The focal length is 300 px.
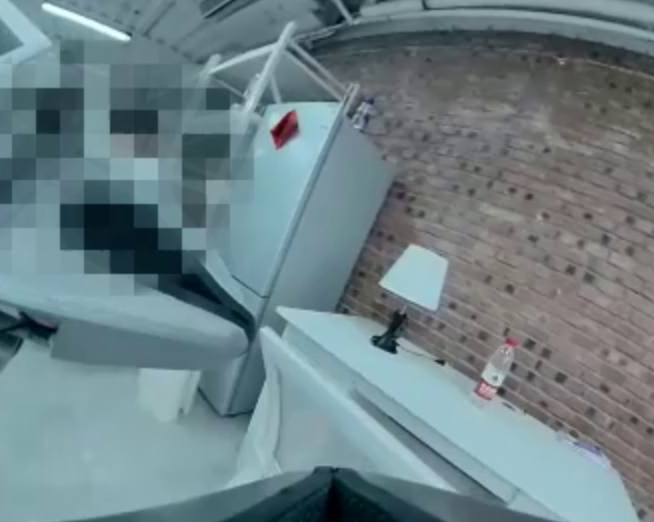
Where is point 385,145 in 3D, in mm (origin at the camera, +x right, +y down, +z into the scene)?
(337, -694, 1765)

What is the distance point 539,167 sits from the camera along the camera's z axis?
1197mm

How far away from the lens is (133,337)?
3.28 inches

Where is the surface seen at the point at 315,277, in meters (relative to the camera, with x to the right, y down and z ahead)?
(-0.058, 0.076, 1.448)

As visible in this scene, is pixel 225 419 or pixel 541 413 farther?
pixel 225 419

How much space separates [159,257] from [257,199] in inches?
51.61

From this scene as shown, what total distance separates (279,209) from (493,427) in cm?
112.1

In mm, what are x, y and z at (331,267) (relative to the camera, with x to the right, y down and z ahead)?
(20, 29, 1512)

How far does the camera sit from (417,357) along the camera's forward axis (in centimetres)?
106.4

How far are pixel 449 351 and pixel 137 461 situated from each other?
1.398m

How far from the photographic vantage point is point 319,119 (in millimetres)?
1233

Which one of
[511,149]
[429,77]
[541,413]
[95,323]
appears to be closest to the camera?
[95,323]

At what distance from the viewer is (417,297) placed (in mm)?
933

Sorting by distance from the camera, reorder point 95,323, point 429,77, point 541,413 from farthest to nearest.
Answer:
point 429,77
point 541,413
point 95,323

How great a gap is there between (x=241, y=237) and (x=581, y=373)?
62.34 inches

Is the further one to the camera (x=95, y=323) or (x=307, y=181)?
(x=307, y=181)

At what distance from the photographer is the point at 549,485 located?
459 mm

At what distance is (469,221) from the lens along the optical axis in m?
1.358

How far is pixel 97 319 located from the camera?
2.97 inches

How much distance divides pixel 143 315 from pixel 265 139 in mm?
1487

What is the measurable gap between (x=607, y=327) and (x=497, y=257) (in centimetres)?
54.4

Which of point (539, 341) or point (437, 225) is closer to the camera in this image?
point (539, 341)

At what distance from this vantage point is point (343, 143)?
1.264m
